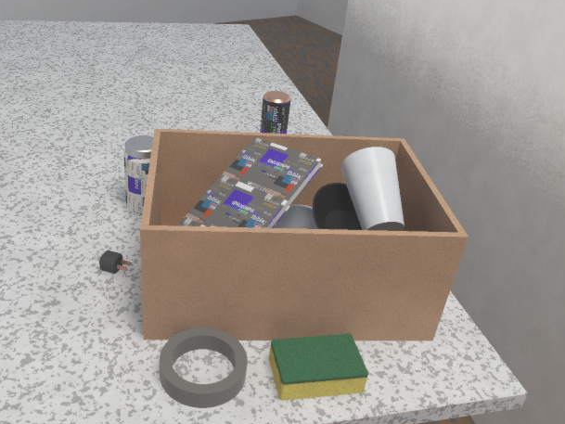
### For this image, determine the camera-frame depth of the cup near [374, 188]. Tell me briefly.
Looks like 75.9 centimeters.

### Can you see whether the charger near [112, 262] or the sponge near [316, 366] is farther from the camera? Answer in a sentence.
The charger is deeper.

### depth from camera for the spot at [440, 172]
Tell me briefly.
Depth: 154.8 centimeters.

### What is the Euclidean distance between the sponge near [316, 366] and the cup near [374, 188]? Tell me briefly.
Somewhere around 23.5 centimeters.

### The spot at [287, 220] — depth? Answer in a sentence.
The depth is 87.0 centimeters.

